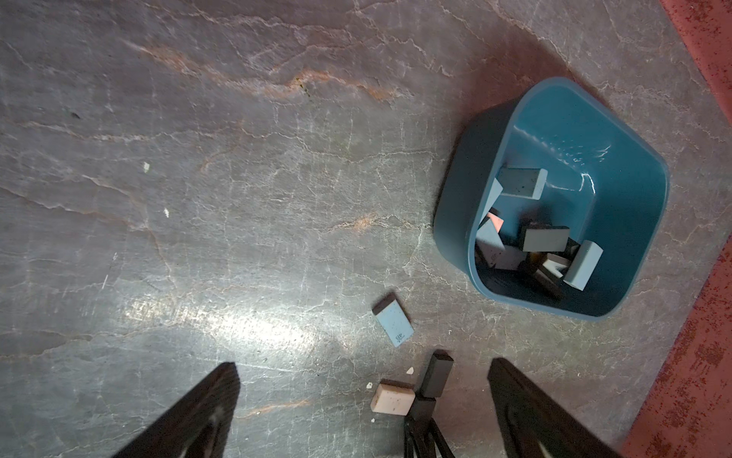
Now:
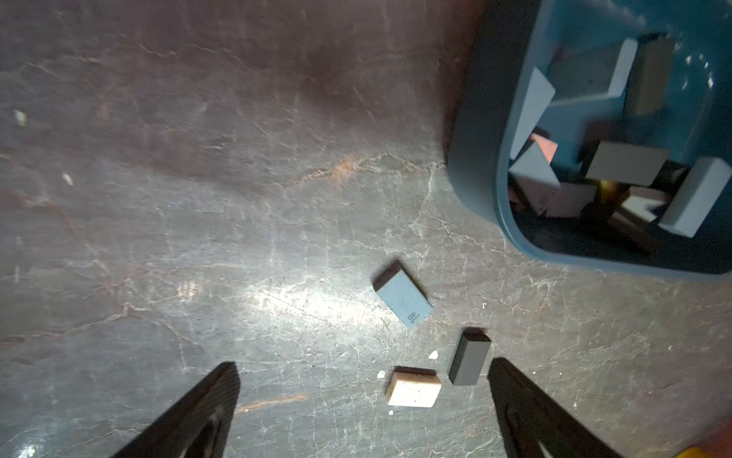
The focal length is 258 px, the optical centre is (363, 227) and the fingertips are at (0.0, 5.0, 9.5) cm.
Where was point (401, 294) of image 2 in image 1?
[393, 318]
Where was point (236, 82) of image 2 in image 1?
[301, 158]
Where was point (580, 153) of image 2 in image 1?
[517, 226]
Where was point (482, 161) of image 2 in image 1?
[459, 226]
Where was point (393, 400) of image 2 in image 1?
[377, 407]
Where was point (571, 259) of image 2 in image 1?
[511, 300]
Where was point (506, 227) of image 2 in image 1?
[471, 273]
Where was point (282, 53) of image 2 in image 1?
[334, 144]
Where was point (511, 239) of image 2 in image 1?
[474, 282]
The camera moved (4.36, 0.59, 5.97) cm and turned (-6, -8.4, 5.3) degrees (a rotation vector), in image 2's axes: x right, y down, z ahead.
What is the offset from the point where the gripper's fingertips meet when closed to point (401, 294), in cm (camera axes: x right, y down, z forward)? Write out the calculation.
Match in image 1: (393, 318)
Lens distortion: small
Corrected for the turn = (393, 318) rotated by (6, 8.4, -5.3) degrees = (438, 286)
Parallax in x = 438 - 401 = 37 px
Pixels from centre = 438 - 363 = 75 px
Depth = (focal length × move right - pixels from centre × move ahead) / parallax = (258 × 4.36 - 75 × 5.97) / 37 = (1124.88 - 447.75) / 37 = 677.13 / 37 = 18.3 cm
Right of the camera ≈ 2.7 cm
Down from the camera ≈ 4.4 cm
Offset = (right, down, depth) - fingertips = (2.7, 4.4, 18.3) - (0.0, 5.0, 9.5) = (2.7, -0.6, 8.8) cm
Between the fingers? no
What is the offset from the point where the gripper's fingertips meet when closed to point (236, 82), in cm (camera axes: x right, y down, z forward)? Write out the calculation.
Match in image 1: (301, 158)
Lens distortion: small
Corrected for the turn = (301, 158) rotated by (6, 8.4, -5.3) degrees = (331, 135)
Parallax in x = 331 - 236 = 95 px
Pixels from centre = 331 - 363 = -32 px
Depth = (focal length × move right - pixels from centre × move ahead) / parallax = (258 × 4.36 - (-32) × 5.97) / 95 = (1124.88 - (-191.04)) / 95 = 1315.92 / 95 = 13.9 cm
Right of the camera ≈ -6.8 cm
Down from the camera ≈ -7.4 cm
Offset = (right, down, depth) - fingertips = (-6.8, -7.4, 13.9) - (0.0, 5.0, 9.5) = (-6.8, -12.4, 4.4) cm
Between the fingers? no
